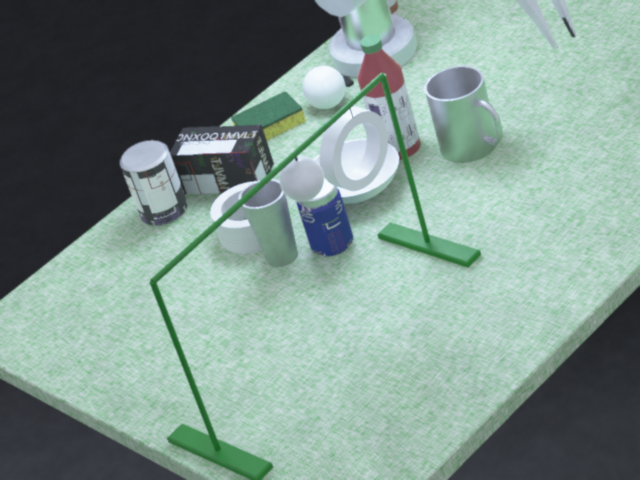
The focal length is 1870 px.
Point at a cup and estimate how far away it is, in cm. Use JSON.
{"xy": [271, 223], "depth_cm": 258.8}
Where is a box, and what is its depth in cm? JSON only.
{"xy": [220, 157], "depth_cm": 277.5}
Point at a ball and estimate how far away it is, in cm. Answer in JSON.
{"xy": [324, 87], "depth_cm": 288.6}
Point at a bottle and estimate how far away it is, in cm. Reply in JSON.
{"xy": [398, 90], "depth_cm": 271.2}
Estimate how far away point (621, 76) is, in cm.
280.3
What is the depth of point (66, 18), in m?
5.110
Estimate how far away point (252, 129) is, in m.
2.799
